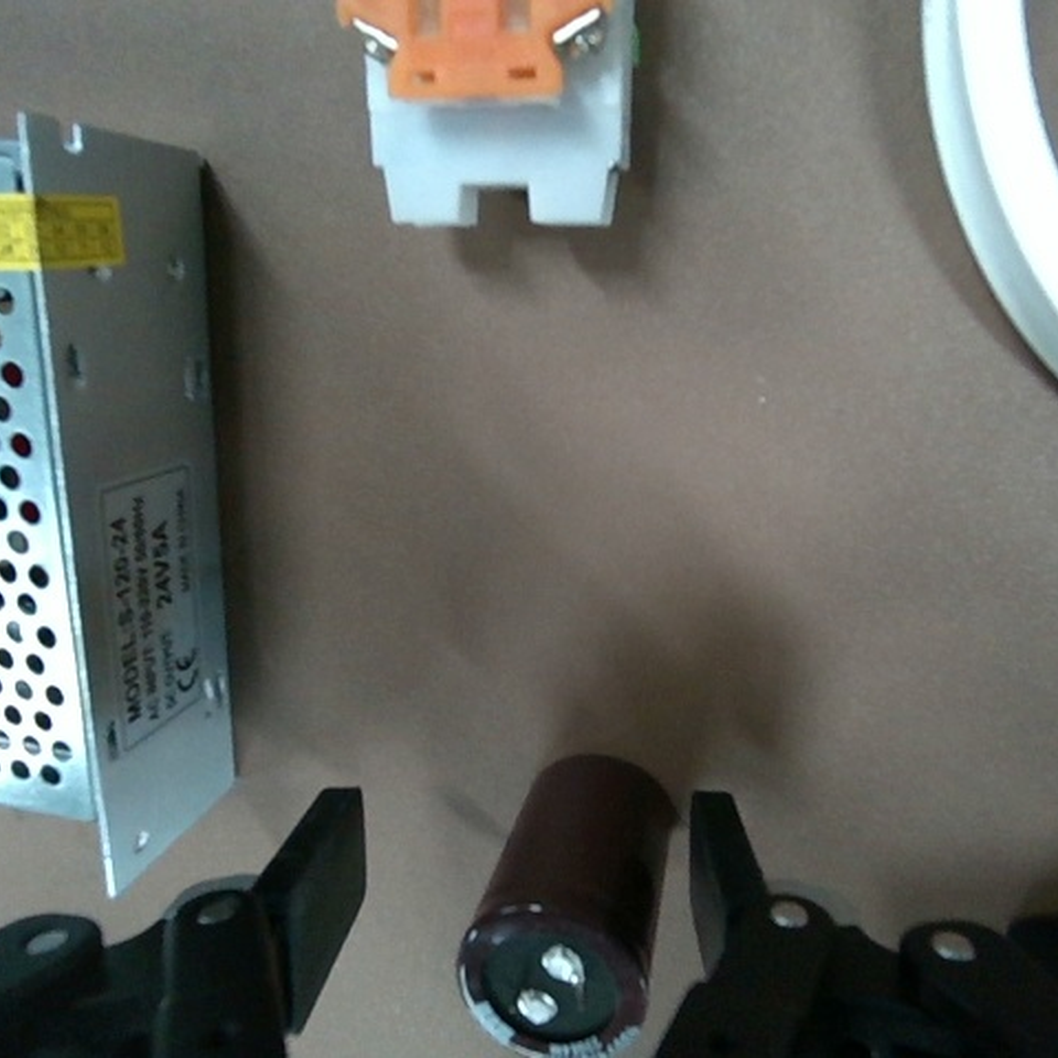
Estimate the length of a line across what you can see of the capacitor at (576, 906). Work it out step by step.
Actual span: about 2.8 cm
Opposite edges: (484, 893), (656, 918)
Apparent span = sqrt((656 - 484)^2 + (918 - 893)^2) = 174 px
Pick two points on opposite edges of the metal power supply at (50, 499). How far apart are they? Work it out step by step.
Actual span: about 11.2 cm
Opposite edges: (50, 117), (50, 814)
Apparent span = 814 - 117 = 697 px
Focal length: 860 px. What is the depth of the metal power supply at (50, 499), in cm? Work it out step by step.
Distance = focal length * actual span / apparent span = 860 * 11.2 / 697 = 13.8 cm
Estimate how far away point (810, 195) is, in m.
0.13
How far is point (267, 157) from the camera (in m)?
0.15
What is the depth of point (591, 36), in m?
0.11
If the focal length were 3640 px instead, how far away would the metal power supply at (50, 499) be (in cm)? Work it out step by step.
Distance = focal length * actual span / apparent span = 3640 * 11.2 / 697 = 58.5 cm
